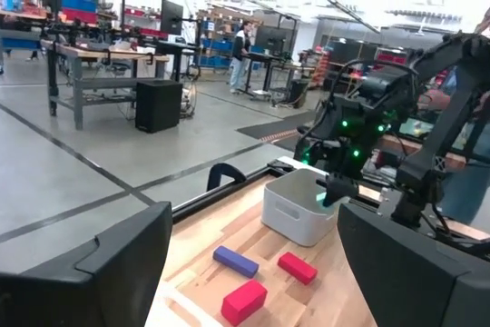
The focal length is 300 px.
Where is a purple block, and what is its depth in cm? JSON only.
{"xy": [225, 255], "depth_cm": 48.9}
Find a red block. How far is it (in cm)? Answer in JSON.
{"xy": [291, 263], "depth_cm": 49.7}
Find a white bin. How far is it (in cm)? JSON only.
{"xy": [296, 213], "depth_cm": 56.0}
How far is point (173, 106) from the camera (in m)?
3.677
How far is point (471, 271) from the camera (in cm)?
6.1
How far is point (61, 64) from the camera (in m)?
3.579
